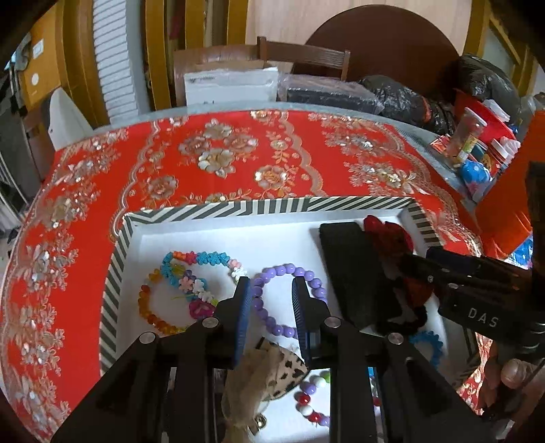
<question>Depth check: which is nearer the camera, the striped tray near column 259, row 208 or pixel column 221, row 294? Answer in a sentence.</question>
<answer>Checking the striped tray near column 259, row 208 against pixel column 221, row 294, the one with less depth is pixel column 221, row 294.</answer>
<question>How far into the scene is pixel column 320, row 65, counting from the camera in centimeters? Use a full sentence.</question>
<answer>The camera's distance to pixel column 320, row 65 comes out to 65 cm.</answer>
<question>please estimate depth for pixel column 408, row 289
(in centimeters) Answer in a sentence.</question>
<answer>Looking through the camera, pixel column 408, row 289 is about 15 cm away.</answer>
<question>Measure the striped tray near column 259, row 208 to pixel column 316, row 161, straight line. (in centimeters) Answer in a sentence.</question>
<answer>The estimated distance from pixel column 316, row 161 to the striped tray near column 259, row 208 is 16 cm.</answer>
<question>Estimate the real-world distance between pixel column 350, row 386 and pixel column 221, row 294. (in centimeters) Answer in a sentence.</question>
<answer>Measured point to point, pixel column 350, row 386 and pixel column 221, row 294 are 14 cm apart.</answer>
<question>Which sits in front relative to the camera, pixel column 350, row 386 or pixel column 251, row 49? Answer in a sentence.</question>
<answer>Of pixel column 350, row 386 and pixel column 251, row 49, the shallower in depth is pixel column 350, row 386.</answer>
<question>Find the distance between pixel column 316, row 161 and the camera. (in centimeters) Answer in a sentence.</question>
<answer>From where the picture was taken, pixel column 316, row 161 is about 30 cm away.</answer>
